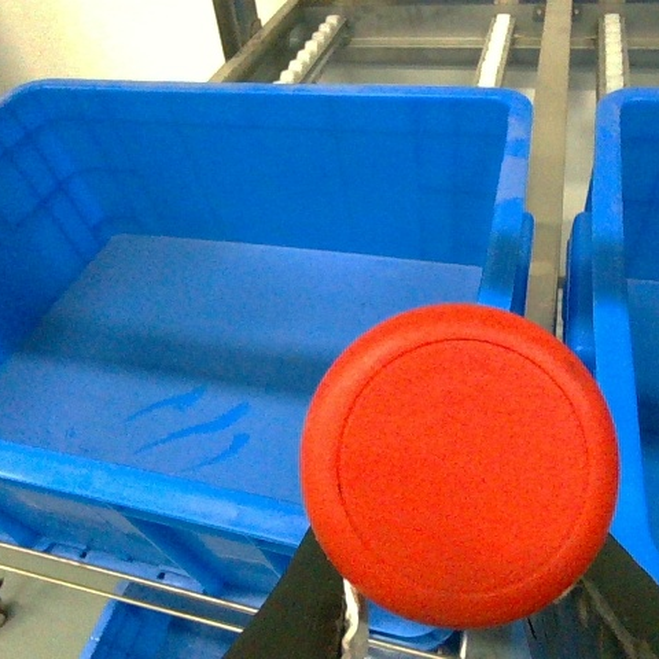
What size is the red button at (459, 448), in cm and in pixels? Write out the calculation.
Physical size ≈ 3.7 cm
Edge pixels: (459, 304), (459, 629)
Apparent size = 629 - 304 = 325 px
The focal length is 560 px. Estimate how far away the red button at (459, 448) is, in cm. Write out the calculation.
Depth = focal length × physical size / apparent size = 560 × 3.7 / 325 = 6.4 cm
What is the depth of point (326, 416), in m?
0.061
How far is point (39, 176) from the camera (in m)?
0.474
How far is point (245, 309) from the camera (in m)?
0.482
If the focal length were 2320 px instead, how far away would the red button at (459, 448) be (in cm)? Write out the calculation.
Depth = focal length × physical size / apparent size = 2320 × 3.7 / 325 = 26.4 cm
